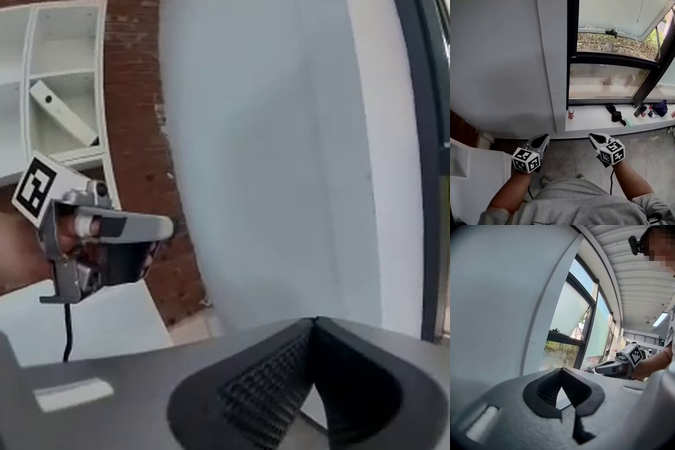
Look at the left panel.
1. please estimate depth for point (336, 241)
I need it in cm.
Looks like 37.9cm.
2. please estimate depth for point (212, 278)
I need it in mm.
About 1243mm from the camera.
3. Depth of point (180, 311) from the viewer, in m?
Roughly 1.390m from the viewpoint.
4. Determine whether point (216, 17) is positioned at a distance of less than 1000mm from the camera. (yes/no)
yes
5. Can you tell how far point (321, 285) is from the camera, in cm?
The camera is 47.6cm from point (321, 285).
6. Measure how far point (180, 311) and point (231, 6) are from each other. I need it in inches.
~56.0in
